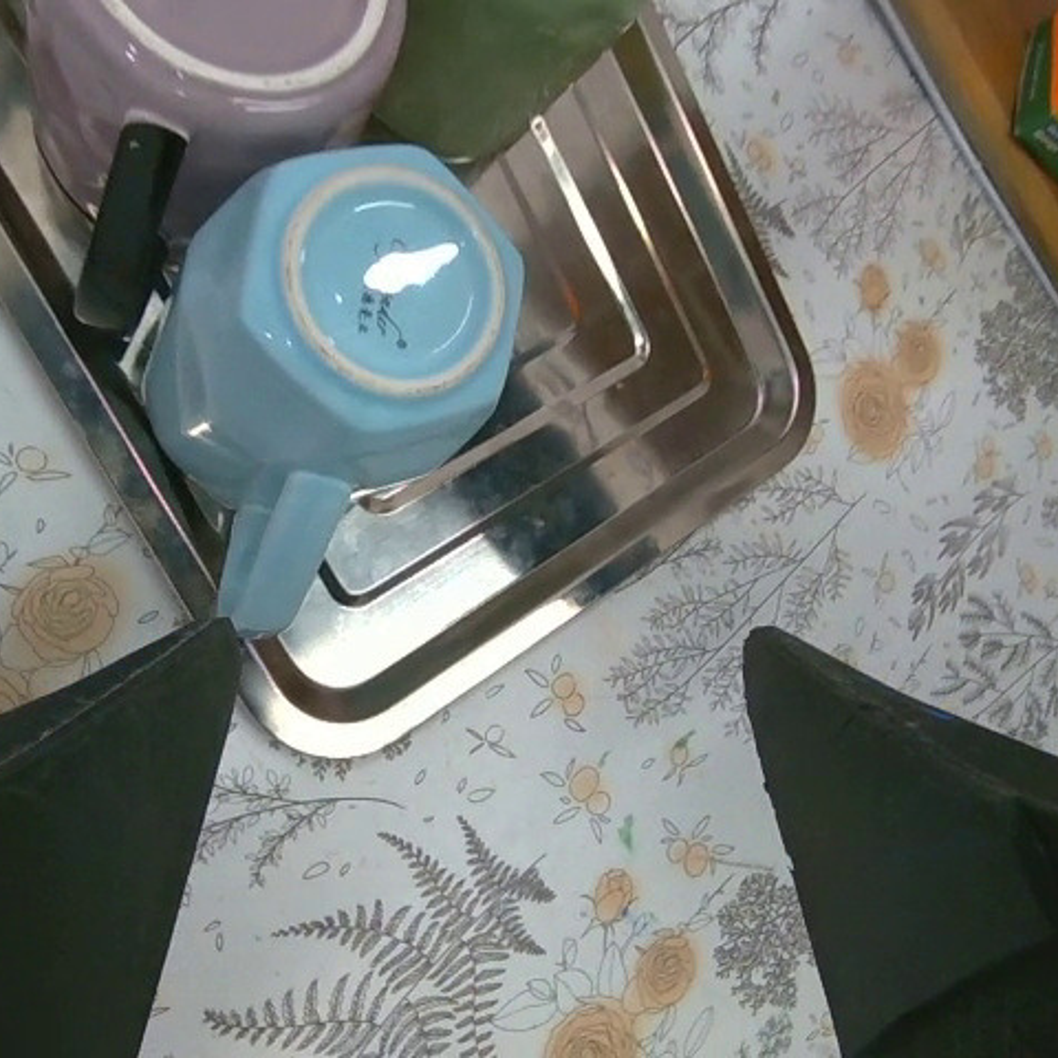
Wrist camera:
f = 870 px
- If the right half of the photo were blacked out, could you still see the mug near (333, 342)?
- Yes.
- Suppose a toy car drives from the mug straight to the photo's left side. Does it have to cross the middle of the photo?
- No.
